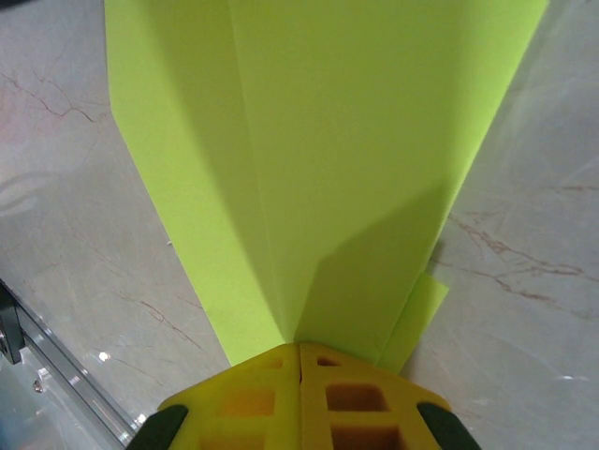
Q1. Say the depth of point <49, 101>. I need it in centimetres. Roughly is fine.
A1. 13

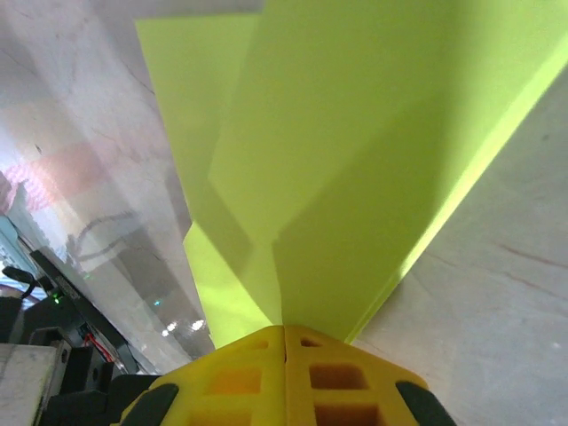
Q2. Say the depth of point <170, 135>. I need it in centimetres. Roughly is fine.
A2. 8

